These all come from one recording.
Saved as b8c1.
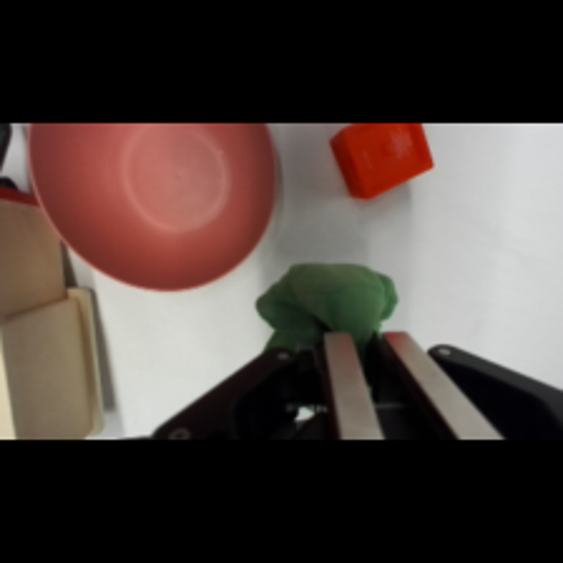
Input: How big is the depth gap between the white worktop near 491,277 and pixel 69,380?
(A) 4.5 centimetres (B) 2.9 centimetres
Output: (A) 4.5 centimetres
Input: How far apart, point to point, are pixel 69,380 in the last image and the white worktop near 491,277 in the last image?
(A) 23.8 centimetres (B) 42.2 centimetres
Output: (B) 42.2 centimetres
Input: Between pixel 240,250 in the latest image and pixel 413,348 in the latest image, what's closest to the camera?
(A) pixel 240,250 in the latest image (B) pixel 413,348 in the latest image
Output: (B) pixel 413,348 in the latest image
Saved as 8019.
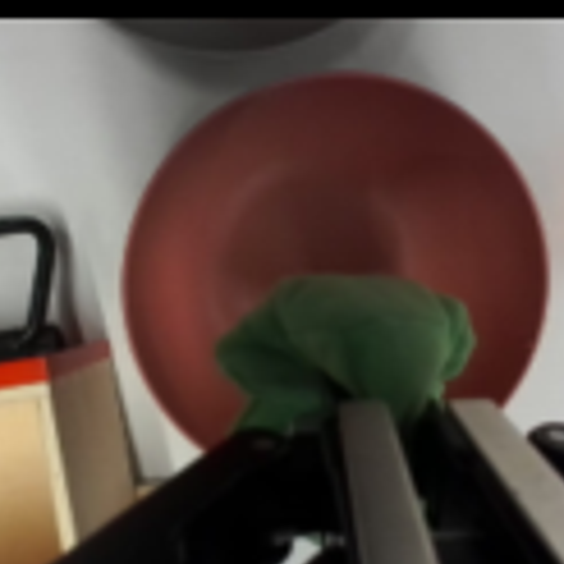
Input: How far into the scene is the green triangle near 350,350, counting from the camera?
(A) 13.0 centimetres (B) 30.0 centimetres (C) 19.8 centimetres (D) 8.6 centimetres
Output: (A) 13.0 centimetres
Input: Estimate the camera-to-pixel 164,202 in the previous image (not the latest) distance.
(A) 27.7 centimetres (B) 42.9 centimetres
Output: (A) 27.7 centimetres
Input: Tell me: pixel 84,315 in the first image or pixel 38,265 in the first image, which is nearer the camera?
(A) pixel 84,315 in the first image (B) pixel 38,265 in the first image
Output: (B) pixel 38,265 in the first image
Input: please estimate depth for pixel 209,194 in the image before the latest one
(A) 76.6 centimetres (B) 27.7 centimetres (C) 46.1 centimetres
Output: (B) 27.7 centimetres
